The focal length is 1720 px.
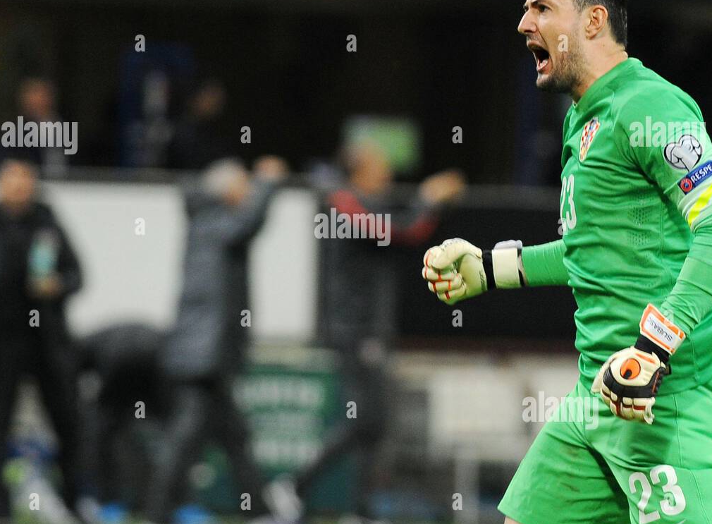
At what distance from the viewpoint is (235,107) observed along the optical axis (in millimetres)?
18714

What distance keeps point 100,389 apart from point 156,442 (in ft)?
1.76

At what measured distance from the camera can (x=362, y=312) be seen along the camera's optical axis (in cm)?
1120

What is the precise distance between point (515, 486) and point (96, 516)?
6.39 meters

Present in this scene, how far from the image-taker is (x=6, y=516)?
36.5 feet

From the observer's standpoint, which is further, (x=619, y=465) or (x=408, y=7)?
(x=408, y=7)

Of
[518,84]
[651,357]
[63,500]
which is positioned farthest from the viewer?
[518,84]

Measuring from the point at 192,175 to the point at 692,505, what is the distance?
27.8ft

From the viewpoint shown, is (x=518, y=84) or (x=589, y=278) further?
(x=518, y=84)

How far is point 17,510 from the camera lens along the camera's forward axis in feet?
38.1

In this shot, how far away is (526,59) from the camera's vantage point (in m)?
17.5

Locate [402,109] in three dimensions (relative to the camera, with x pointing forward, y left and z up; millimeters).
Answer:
(19046, -518, 1683)

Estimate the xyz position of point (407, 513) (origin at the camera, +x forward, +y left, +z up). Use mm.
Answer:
(12229, -363, -1786)

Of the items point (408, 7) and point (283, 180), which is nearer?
point (283, 180)

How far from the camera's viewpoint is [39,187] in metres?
12.2

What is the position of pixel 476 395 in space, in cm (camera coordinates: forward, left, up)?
(1242, -87, -97)

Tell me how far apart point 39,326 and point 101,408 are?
29.9 inches

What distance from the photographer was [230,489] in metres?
12.1

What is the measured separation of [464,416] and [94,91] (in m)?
7.67

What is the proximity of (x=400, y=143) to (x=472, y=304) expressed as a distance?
201 inches

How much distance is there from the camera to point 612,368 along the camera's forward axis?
465 centimetres

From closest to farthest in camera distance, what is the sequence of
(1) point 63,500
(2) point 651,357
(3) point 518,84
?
(2) point 651,357, (1) point 63,500, (3) point 518,84

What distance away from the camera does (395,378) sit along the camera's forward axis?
1237 centimetres
